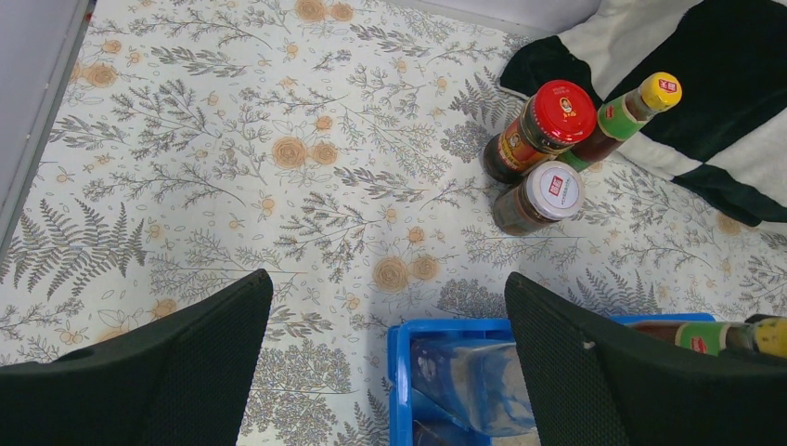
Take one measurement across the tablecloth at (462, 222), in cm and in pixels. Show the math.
Physical size ≈ 87.4 cm
Opposite edges: (19, 222), (733, 222)
Size in pixels = 733 − 19 = 714 px
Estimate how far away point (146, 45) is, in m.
0.458
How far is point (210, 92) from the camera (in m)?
0.460
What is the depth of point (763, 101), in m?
0.414
